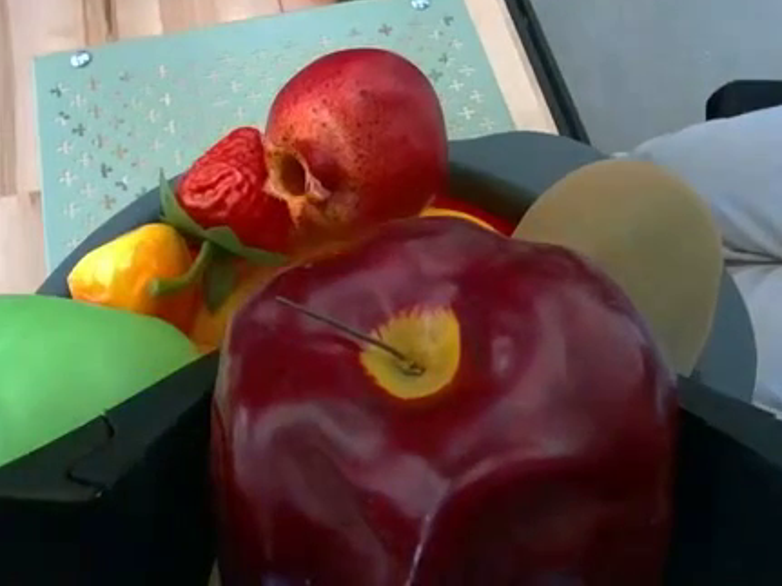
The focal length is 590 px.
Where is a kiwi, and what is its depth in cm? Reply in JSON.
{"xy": [619, 213], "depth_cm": 13.5}
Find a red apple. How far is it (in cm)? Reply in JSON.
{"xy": [445, 456], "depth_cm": 6.3}
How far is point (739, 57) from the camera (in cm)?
144.5
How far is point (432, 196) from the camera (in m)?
0.14
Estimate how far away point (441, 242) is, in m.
0.08
